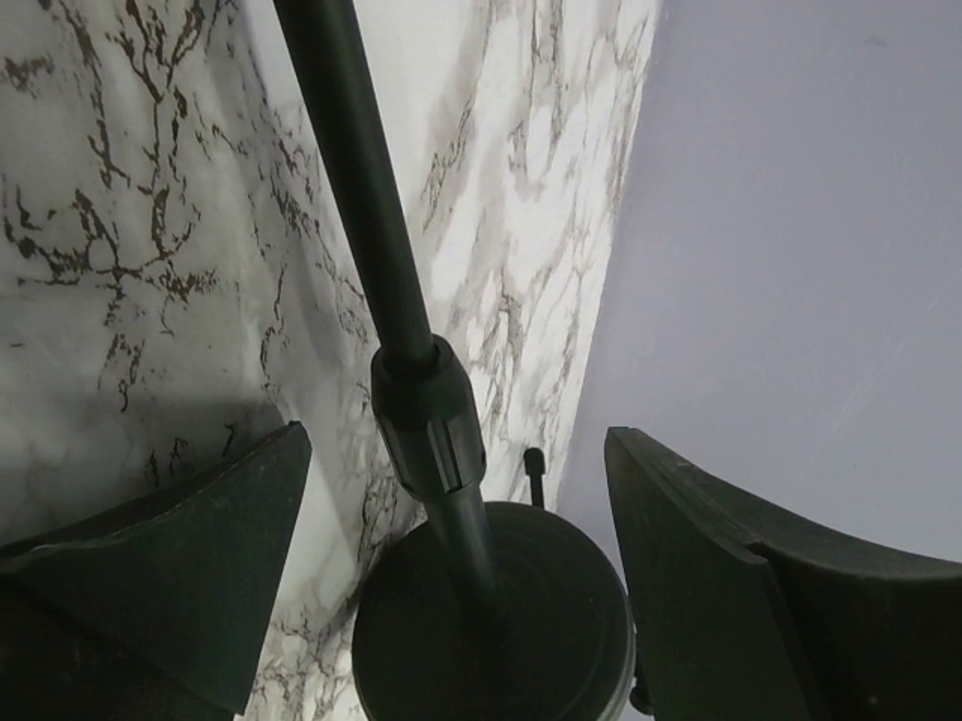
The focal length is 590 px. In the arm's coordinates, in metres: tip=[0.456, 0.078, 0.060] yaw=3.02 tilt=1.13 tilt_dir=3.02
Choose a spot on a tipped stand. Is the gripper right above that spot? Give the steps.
Tipped stand: at (430, 421)
Where the gripper would land: (459, 441)
Error right in the image ≈ -0.007 m
Error up in the image ≈ 0.018 m
Image right, in the arm's axes = (cos(yaw), sin(yaw)) = (cos(3.02), sin(3.02)) = (-0.993, 0.121)
Image up, in the arm's axes = (-sin(yaw), cos(yaw)) = (-0.121, -0.993)
Move = error right × image right + error up × image up = -0.007 × (-0.993, 0.121) + 0.018 × (-0.121, -0.993) = (0.005, -0.019) m
New position = tip + move = (0.456, 0.078) + (0.005, -0.019) = (0.461, 0.059) m
Length of the move = √(0.005² + (-0.019)²) = 0.01965 m
Lined up (within 0.02 m)? 0.01965 < 0.02, so yes
